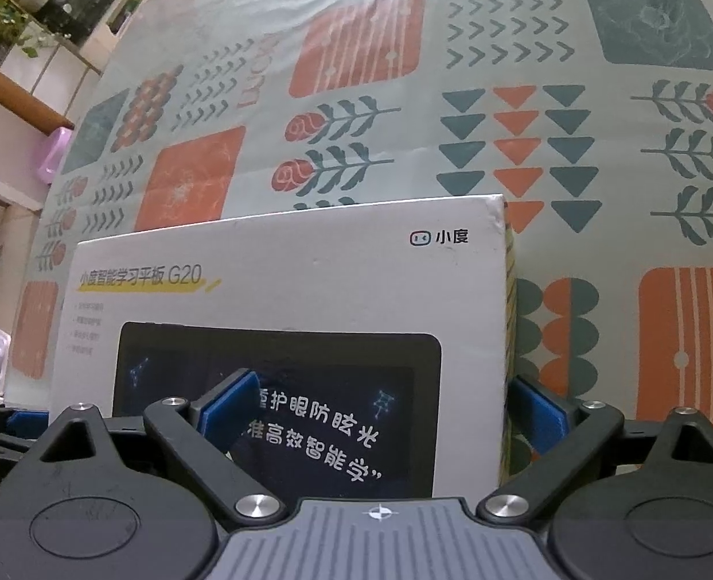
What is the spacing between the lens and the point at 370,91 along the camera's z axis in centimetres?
26.4

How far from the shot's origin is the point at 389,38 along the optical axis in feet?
0.900

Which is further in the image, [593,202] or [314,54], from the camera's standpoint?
[314,54]

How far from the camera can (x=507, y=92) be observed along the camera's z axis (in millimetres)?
226

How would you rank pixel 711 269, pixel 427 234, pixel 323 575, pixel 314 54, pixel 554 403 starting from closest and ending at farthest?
pixel 323 575, pixel 554 403, pixel 427 234, pixel 711 269, pixel 314 54

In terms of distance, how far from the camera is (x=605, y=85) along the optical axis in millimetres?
202

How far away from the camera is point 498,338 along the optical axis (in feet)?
0.377

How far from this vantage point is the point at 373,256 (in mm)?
135

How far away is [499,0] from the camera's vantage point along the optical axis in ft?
0.815

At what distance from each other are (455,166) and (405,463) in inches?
6.54

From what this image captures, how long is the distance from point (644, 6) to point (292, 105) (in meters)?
0.272

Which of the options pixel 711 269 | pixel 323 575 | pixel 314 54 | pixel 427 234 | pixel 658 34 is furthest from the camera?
pixel 314 54

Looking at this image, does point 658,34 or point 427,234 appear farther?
point 658,34

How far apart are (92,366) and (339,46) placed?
0.273m

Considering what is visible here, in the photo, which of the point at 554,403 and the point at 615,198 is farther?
the point at 615,198

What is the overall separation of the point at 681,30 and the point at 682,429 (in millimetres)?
283

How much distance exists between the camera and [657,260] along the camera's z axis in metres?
0.171

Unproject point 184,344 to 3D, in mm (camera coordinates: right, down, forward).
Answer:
(-66, 21, 156)

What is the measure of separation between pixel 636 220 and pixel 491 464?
150 mm

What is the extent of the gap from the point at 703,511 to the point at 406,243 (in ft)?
0.354

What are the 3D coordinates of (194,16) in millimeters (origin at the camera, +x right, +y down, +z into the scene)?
(-200, -323, 412)

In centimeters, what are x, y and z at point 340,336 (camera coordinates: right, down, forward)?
(-0.5, 1.4, 13.3)

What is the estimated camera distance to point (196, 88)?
0.350 m
